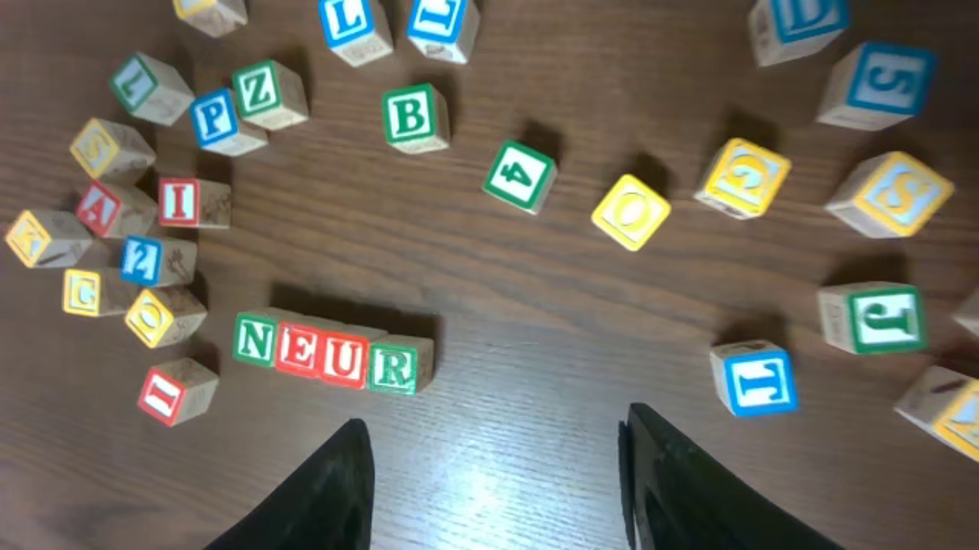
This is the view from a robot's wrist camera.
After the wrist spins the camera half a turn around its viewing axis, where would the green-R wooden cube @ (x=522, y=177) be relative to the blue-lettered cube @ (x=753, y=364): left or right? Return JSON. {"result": "right"}
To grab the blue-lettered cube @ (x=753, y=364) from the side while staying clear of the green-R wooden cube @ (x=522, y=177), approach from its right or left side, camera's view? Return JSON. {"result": "right"}
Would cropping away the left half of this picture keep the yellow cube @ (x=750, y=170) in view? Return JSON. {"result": "yes"}
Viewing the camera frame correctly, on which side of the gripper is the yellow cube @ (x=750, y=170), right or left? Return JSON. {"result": "right"}
